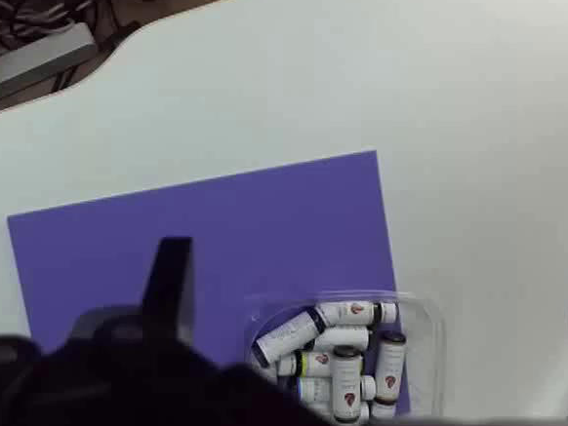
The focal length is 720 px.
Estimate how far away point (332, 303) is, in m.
0.616
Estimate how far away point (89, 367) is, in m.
0.112
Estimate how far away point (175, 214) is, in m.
0.615
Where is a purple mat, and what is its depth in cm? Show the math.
Location: (262, 241)
Opposite edges: (26, 306), (389, 240)
Span in the image = sqrt((389 - 26)^2 + (306 - 240)^2) = 369 px
True span ≈ 32.4 cm
Depth = focal length * true span / span in the image = 720 * 32.4 / 369 = 63.2 cm
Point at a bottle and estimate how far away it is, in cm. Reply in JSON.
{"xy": [345, 387], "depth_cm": 62.6}
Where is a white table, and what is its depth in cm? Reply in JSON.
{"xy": [506, 125], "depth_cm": 66.9}
